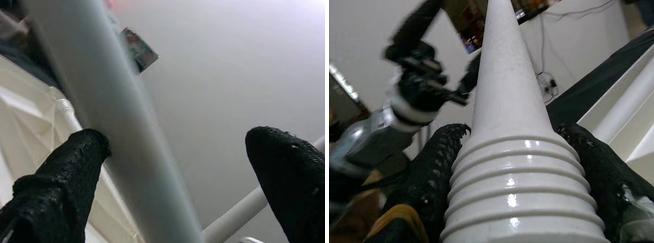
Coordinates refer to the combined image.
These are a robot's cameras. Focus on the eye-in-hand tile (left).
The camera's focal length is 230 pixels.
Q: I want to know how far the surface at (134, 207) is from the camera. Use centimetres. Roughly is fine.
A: Around 11 cm.
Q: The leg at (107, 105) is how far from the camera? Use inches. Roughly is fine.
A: Roughly 4 in from the viewpoint.
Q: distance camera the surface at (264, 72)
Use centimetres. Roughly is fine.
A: I'd say 85 cm.
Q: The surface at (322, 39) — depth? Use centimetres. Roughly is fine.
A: I'd estimate 84 cm.
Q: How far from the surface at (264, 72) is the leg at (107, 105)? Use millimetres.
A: approx 878 mm
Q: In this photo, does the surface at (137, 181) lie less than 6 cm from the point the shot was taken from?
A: No.
